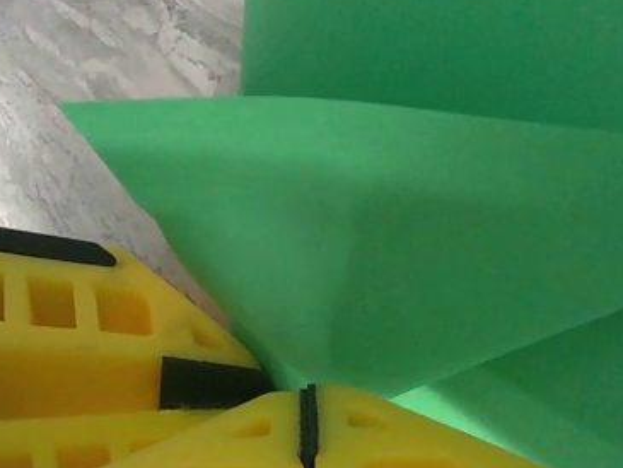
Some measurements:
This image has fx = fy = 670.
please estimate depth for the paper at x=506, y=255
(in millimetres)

79

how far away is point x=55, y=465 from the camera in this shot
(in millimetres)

91

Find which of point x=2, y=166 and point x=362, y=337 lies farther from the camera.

point x=2, y=166

